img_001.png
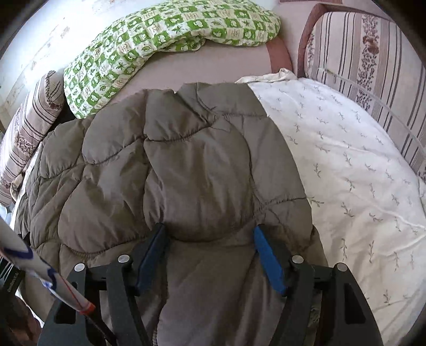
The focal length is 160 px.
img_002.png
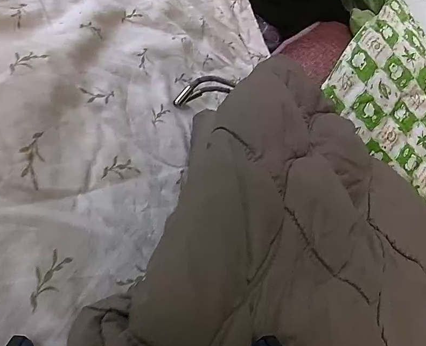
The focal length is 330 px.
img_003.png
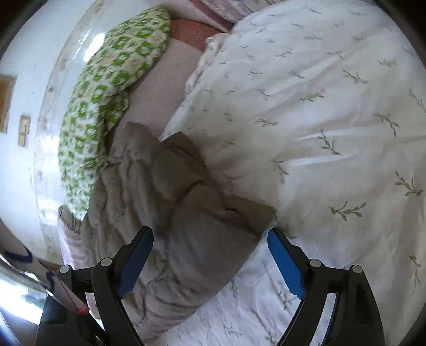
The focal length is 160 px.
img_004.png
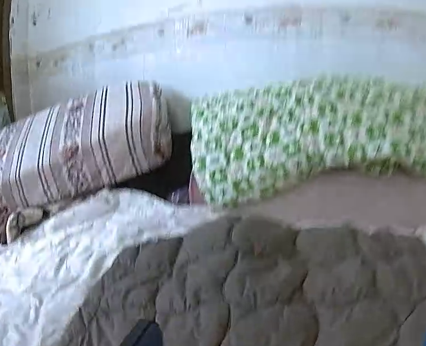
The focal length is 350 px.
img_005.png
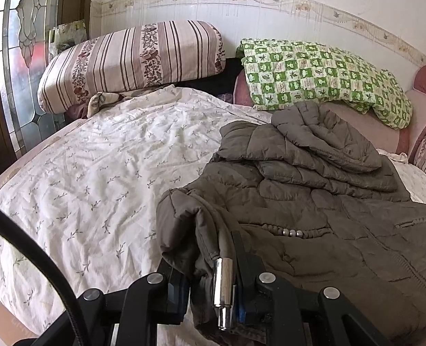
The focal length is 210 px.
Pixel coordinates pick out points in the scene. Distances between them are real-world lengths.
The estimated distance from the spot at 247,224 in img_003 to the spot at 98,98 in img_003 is 37.9 cm.
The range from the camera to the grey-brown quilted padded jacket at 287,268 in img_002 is 12.9 cm.
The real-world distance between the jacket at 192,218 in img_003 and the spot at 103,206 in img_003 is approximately 20.4 cm.
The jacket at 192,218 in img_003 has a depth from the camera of 10.7 cm.
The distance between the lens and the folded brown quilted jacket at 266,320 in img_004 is 34.3 cm.
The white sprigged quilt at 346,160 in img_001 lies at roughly 19.6 cm from the camera.
